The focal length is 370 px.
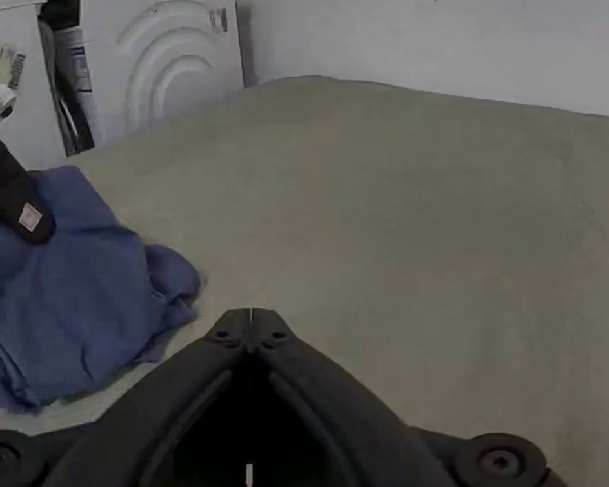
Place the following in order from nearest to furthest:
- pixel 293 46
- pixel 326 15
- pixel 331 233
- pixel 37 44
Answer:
pixel 331 233 < pixel 37 44 < pixel 326 15 < pixel 293 46

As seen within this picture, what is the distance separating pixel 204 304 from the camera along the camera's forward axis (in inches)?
11.72

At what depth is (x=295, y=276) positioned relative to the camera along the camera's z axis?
1.065 ft

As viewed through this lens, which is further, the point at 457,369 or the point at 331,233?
the point at 331,233

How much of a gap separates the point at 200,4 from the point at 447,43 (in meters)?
0.710

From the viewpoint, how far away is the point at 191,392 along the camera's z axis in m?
0.073

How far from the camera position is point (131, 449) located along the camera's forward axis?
5.4cm

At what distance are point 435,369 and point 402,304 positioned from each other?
2.56 inches

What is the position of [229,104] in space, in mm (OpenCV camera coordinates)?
(-176, -329, 813)

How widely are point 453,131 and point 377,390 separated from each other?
1.754 feet

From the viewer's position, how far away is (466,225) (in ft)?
1.211

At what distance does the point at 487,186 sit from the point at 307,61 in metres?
0.869

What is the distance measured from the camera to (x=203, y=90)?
967mm

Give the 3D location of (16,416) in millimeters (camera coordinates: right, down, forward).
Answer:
(-191, 139, 192)

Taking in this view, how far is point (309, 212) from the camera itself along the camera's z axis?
0.407 meters

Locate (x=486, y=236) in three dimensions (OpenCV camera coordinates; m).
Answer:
(0.185, 0.001, 0.350)

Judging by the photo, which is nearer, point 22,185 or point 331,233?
point 22,185

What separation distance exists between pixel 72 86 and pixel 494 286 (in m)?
0.897

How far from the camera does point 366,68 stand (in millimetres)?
1009

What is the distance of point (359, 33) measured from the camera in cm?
95.7

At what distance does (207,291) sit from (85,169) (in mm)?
386

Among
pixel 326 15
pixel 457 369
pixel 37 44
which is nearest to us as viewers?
pixel 457 369

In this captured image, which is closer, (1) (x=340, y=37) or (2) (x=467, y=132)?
(2) (x=467, y=132)
